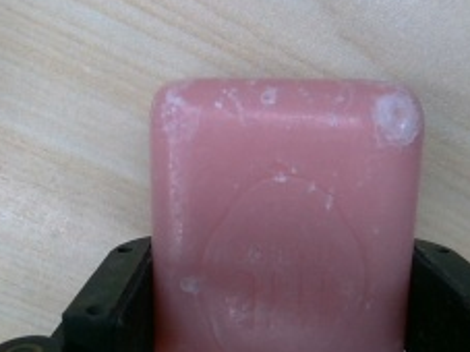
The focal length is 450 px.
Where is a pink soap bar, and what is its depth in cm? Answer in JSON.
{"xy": [286, 154], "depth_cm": 7.7}
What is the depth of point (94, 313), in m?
0.071
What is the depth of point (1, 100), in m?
0.115
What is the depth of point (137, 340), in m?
0.079
